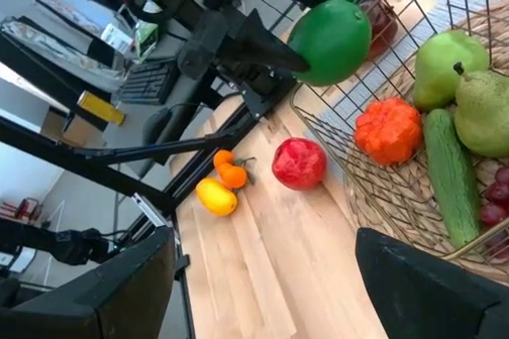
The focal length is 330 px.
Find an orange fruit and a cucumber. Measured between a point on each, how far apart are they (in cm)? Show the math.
Orange fruit: pixel (389, 129), depth ≈ 37.7 cm
Cucumber: pixel (451, 187), depth ≈ 32.0 cm
Gap across the image ≈ 7.6 cm
Depth gap = 37.7 − 32.0 = 5.7 cm
Straight-line distance = √(gap across the image² + depth gap²) = √(7.6² + 5.7²) = 9.5 cm
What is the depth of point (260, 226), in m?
0.57
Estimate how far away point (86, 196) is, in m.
4.30
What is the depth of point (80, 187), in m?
4.67
